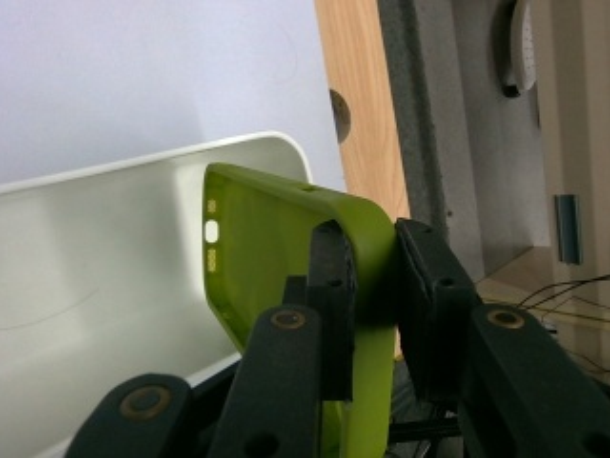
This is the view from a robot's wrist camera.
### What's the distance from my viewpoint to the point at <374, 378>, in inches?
3.7

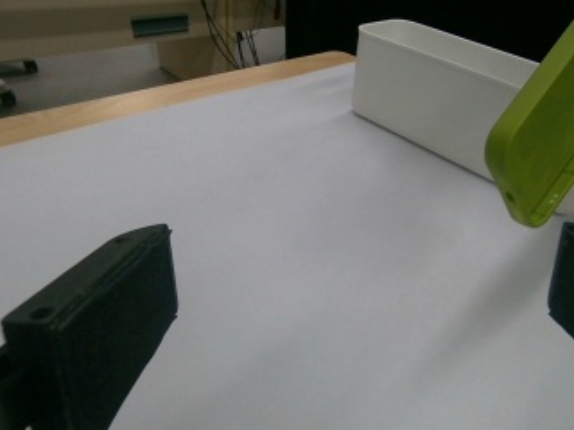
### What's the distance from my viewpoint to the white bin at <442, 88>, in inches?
14.0

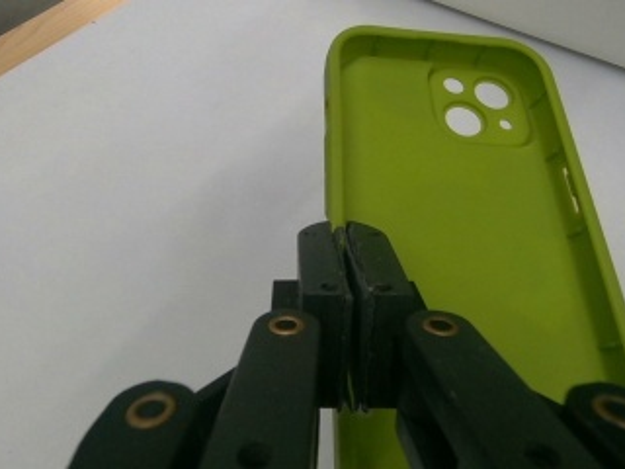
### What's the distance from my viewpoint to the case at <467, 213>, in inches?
4.3

